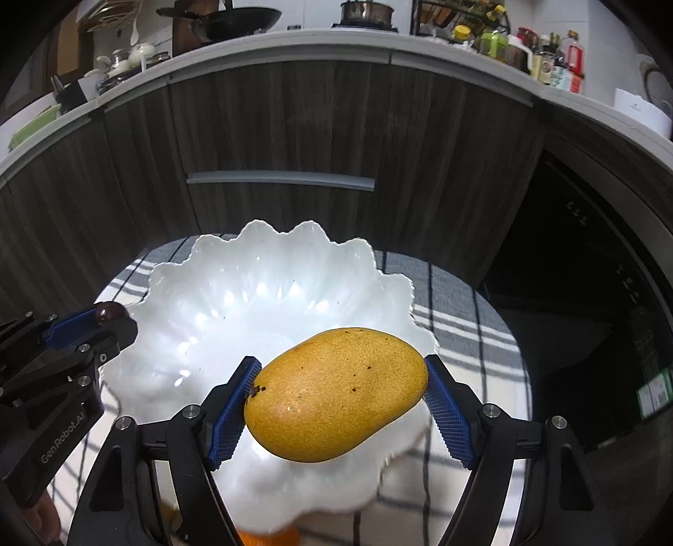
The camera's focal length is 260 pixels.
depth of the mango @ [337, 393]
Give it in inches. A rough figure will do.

That's 3 in.

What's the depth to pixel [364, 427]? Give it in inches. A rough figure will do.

3 in, roughly.

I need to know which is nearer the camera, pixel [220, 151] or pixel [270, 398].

Pixel [270, 398] is the nearer one.

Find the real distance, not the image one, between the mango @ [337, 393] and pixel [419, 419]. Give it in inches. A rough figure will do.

It comes to 4 in.

